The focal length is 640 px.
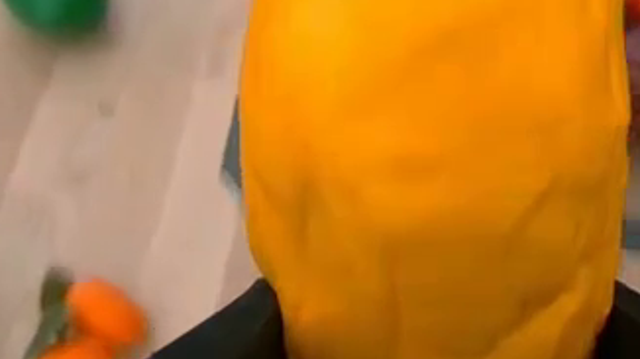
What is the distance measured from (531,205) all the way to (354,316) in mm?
27

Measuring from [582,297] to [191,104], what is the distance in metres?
0.38

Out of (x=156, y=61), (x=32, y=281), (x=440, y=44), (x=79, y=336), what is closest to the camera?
(x=440, y=44)

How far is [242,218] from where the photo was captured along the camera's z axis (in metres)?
0.40

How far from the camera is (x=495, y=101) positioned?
0.07m

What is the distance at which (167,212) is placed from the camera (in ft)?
1.31

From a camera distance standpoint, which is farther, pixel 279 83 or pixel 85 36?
pixel 85 36

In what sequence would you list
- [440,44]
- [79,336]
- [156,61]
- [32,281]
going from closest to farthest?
[440,44] < [79,336] < [32,281] < [156,61]

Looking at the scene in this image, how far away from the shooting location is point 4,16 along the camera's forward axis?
458 millimetres

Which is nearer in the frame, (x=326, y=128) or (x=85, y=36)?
(x=326, y=128)

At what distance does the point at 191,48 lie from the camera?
17.80 inches

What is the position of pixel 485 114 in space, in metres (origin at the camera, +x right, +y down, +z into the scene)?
(0.019, -0.007, 0.072)

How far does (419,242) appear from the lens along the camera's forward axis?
7.6 cm

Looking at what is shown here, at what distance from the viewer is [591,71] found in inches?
2.91

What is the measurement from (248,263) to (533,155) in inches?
12.73

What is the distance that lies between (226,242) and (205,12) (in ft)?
0.58

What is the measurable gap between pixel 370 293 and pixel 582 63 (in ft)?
0.12

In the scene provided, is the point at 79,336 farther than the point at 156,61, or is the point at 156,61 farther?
the point at 156,61

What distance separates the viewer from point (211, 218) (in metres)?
0.40

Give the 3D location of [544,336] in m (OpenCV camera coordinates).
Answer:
(0.030, 0.021, 0.082)

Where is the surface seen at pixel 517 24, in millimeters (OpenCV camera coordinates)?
(22, -18, 71)

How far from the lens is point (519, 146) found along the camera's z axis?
7.3 centimetres

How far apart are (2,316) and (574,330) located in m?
0.36
